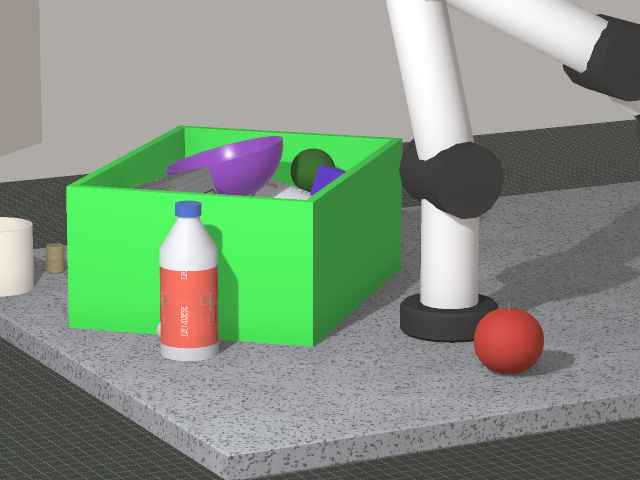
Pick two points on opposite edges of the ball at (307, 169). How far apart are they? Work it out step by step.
True size ≈ 5.5 cm
Edges: (294, 183), (325, 152)
Apparent size = √((325 - 294)² + (183 - 152)²) = 44 px
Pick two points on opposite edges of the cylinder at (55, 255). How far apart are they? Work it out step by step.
True size ≈ 3.9 cm
Edges: (55, 243), (55, 273)
Apparent size = 273 - 243 = 30 px
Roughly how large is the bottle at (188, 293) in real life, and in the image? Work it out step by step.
True size ≈ 18.0 cm
Edges: (188, 201), (188, 360)
Apparent size = 360 - 201 = 159 px
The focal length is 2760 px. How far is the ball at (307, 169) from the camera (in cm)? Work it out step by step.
Depth = focal length × true size / apparent size = 2760 × 5.5 / 44 = 345.0 cm
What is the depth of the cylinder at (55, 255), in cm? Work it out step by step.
Depth = focal length × true size / apparent size = 2760 × 3.9 / 30 = 358.8 cm
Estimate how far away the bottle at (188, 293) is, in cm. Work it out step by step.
Depth = focal length × true size / apparent size = 2760 × 18.0 / 159 = 312.5 cm
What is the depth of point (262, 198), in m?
3.150
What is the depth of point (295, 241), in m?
3.146
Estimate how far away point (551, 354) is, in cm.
313.8
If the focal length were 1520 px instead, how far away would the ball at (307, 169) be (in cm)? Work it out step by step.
Depth = focal length × true size / apparent size = 1520 × 5.5 / 44 = 190.0 cm
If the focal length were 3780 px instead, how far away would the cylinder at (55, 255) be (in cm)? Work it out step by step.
Depth = focal length × true size / apparent size = 3780 × 3.9 / 30 = 491.4 cm
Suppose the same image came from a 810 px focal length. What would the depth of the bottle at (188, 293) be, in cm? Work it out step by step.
Depth = focal length × true size / apparent size = 810 × 18.0 / 159 = 91.7 cm
